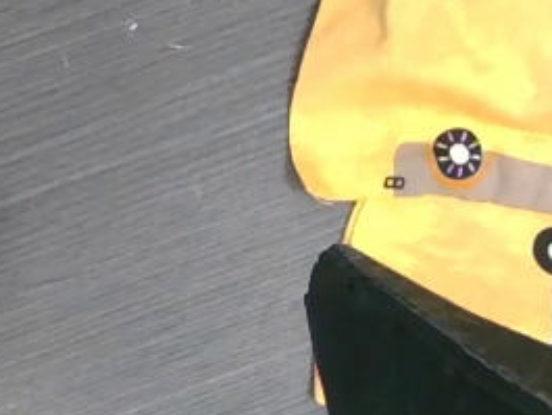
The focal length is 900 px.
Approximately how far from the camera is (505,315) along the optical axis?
0.347 m

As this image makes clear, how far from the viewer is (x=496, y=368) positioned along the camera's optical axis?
10.0 centimetres

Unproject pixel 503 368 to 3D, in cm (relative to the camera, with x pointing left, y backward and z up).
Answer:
(-2.2, -10.0, -1.6)

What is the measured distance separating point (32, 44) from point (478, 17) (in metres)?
0.151

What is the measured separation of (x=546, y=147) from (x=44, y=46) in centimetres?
17.9

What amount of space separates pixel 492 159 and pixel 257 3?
0.100 metres

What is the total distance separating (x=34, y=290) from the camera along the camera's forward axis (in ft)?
1.009

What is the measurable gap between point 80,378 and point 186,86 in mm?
110

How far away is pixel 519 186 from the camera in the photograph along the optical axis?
34.9 centimetres

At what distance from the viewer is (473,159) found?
344 mm

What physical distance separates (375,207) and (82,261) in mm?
107

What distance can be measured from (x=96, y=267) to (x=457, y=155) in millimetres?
134

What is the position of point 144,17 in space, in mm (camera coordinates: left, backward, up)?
(46, -312, 66)

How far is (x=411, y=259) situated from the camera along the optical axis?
1.128ft

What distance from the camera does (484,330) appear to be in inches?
4.45

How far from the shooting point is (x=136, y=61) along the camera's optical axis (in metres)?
0.312

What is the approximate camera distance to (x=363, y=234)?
0.339 meters

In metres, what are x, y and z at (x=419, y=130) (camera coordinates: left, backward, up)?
(-0.048, -0.336, 0.028)
